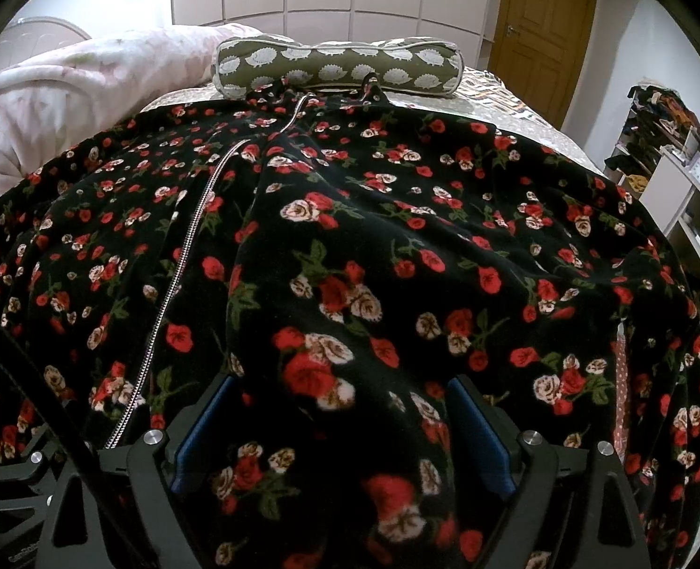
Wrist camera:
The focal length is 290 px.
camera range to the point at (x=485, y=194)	21 centimetres
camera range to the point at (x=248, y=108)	29 centimetres
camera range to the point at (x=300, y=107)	28 centimetres
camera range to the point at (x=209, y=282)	13 centimetres
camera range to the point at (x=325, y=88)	37 centimetres
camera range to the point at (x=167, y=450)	6 centimetres
